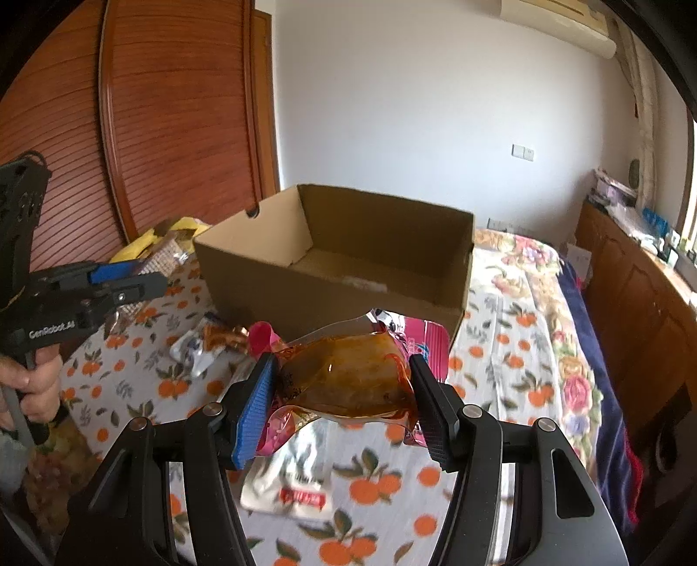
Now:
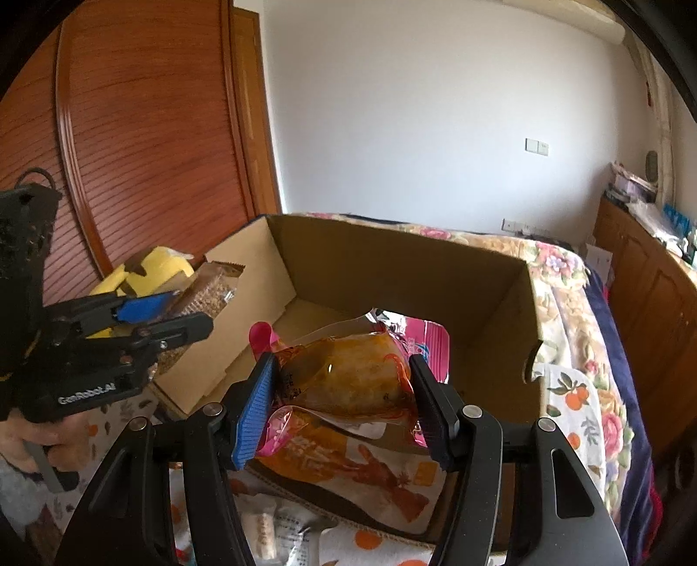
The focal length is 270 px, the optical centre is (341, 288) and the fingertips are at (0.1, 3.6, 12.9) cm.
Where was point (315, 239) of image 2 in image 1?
[332, 201]
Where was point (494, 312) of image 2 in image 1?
[455, 253]
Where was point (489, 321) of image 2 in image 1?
[452, 260]
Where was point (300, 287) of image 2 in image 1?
[317, 239]
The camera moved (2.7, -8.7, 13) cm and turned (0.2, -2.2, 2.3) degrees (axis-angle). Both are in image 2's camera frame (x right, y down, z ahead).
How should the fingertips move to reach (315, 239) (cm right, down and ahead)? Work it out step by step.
Match in image 1: (332, 201)
Lens distortion: too large to triangulate
Depth by eye ≈ 30.7 cm
Right of the camera = (x - centre x) * depth / focal length = (315 - 341) * 30.7 / 270 = -3.0 cm
Down from the camera = (y - centre y) * depth / focal length = (239 - 288) * 30.7 / 270 = -5.6 cm
From the fingertips = (right, down, depth) - fingertips = (-3.0, -5.6, 30.7) - (0.1, 3.6, 12.9) = (-3.1, -9.2, 17.8) cm
Would closing now pinch that exact spot? no
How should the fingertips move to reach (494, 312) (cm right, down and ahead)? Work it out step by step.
Match in image 1: (455, 253)
Lens distortion: too large to triangulate
Depth by eye ≈ 24.6 cm
Right of the camera ≈ 15.9 cm
Down from the camera ≈ 2.5 cm
From the fingertips = (right, down, depth) - fingertips = (15.9, 2.5, 24.6) - (0.1, 3.6, 12.9) = (15.8, -1.1, 11.7) cm
Would closing now pinch that exact spot? no
